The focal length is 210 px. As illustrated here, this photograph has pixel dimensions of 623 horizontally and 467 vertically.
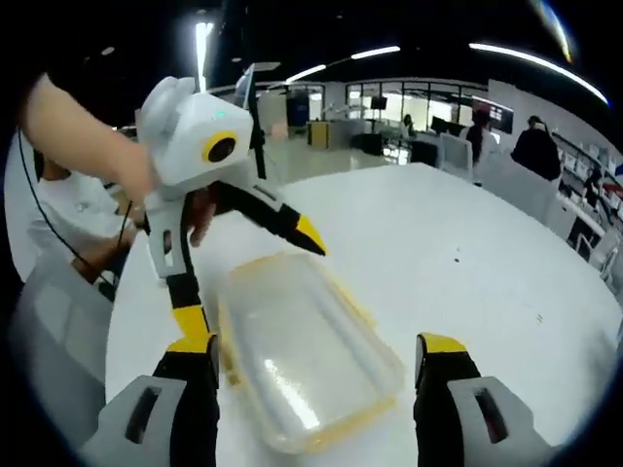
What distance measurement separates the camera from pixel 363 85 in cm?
444.2

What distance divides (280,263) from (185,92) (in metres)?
0.269

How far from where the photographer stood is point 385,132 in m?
4.264

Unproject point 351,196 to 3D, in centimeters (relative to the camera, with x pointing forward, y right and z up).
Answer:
(53.5, 9.8, 11.7)

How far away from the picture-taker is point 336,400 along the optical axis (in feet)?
0.500

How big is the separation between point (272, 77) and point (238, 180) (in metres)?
5.881

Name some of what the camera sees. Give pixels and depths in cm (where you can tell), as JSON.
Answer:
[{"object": "latch", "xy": [352, 300], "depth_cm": 25.8}, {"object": "seated person", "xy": [68, 229]}, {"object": "container", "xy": [307, 350], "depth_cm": 20.1}]

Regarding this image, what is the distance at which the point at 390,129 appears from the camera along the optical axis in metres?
4.176

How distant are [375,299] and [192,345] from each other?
228 millimetres

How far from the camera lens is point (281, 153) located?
14.462ft

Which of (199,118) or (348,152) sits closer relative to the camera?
(199,118)

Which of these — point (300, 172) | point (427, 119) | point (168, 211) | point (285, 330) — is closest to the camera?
point (168, 211)

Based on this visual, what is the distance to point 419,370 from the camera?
0.078 m

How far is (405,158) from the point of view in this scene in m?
3.894

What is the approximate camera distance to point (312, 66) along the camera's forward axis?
4.061 meters

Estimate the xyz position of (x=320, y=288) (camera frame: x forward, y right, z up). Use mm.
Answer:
(277, 8, -66)

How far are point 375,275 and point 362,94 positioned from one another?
607.2 cm

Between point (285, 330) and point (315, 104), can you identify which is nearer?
point (285, 330)
